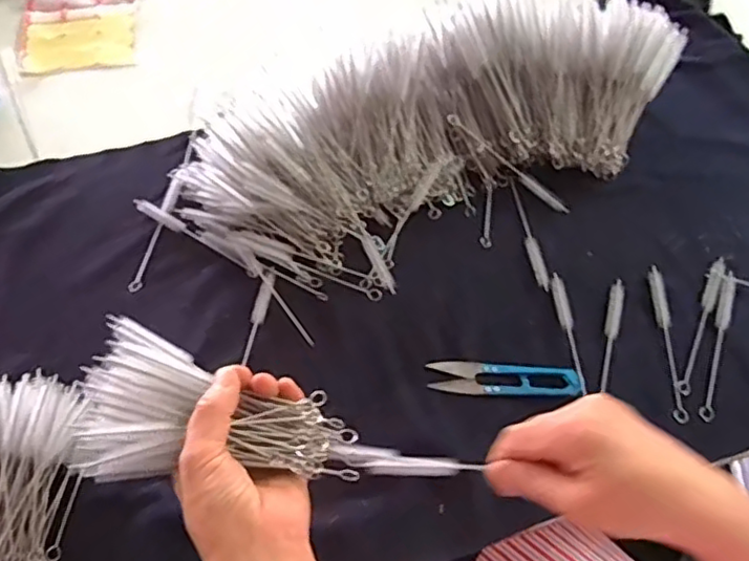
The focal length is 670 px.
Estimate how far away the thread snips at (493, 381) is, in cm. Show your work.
Edges: (426, 369), (579, 378)
Physical span across the view ≈ 12.4 cm
Span in pixels = √((579 − 426)² + (378 − 369)²) = 153 px
Distance = focal length × physical span ÷ span in pixels = 670 × 12.4 ÷ 153 = 54.3 cm
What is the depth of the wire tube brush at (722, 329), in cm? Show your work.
Edges: (730, 271), (707, 422)
Physical span across the view ≈ 12.9 cm
Span in pixels = √((730 − 707)² + (422 − 271)²) = 153 px
Distance = focal length × physical span ÷ span in pixels = 670 × 12.9 ÷ 153 = 56.5 cm
